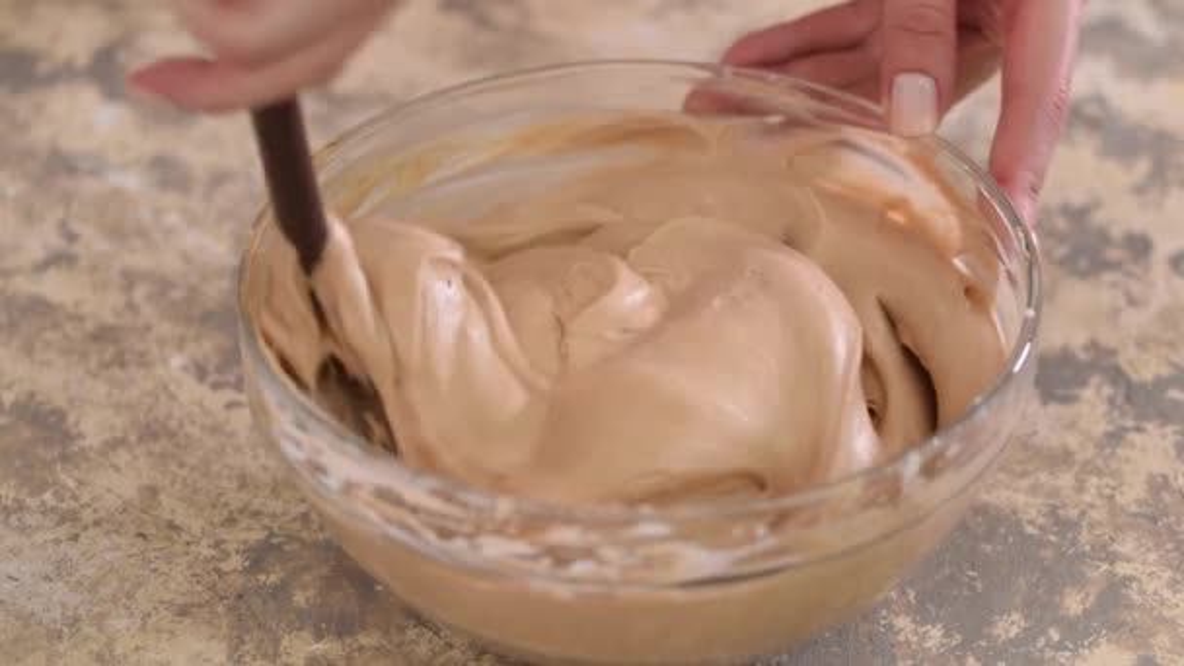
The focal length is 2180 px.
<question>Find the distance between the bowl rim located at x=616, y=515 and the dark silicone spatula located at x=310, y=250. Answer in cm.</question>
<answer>That's roughly 14.4 centimeters.</answer>
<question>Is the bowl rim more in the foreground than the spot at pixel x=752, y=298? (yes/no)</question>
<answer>yes</answer>
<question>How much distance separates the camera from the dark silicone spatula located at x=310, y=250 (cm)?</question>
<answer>That's 66.6 centimeters.</answer>
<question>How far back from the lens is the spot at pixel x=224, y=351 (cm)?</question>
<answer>81.1 centimeters.</answer>
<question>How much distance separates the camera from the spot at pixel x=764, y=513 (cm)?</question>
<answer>I'd estimate 58.6 centimeters.</answer>
